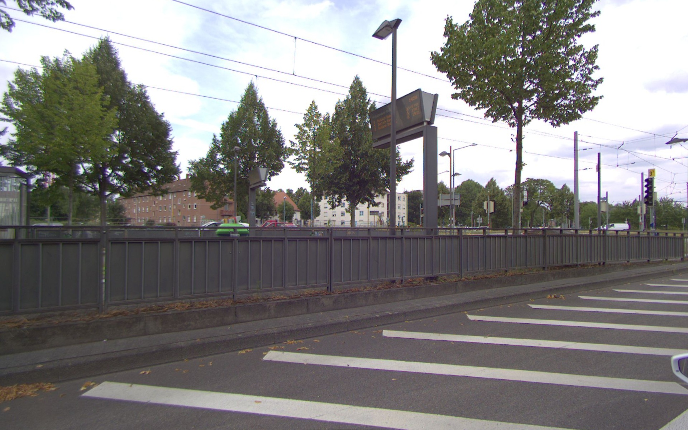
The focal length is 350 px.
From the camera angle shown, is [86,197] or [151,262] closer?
[151,262]

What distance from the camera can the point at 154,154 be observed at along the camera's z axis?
2456cm

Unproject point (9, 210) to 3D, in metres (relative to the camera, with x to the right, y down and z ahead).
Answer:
(-12.28, -0.26, 12.84)

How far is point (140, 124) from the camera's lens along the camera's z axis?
22.0 meters

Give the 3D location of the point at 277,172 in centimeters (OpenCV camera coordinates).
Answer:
(-557, -353, 2851)

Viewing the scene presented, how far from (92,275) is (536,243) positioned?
839cm

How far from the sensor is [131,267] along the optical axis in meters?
4.04

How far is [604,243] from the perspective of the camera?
9.83 metres

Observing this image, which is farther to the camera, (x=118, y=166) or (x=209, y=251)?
(x=118, y=166)

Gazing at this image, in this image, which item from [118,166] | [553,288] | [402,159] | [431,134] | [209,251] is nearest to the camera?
[209,251]

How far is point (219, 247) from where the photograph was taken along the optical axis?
449 cm

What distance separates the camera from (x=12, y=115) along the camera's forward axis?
1191cm

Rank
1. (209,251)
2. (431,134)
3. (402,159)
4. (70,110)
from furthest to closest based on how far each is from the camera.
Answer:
(402,159)
(70,110)
(431,134)
(209,251)

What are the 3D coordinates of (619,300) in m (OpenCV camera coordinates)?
(5.07, 1.48, 6.58)

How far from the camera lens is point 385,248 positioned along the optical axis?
5919 mm

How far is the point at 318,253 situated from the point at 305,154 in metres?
12.8

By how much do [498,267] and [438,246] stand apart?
1.80 meters

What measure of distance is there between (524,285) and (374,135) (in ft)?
14.3

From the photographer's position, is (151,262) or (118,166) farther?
(118,166)

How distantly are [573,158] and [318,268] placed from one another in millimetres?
31175

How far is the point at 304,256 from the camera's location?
513 centimetres

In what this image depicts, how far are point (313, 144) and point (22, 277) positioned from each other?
14009 mm

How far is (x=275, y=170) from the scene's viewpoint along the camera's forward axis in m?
28.4
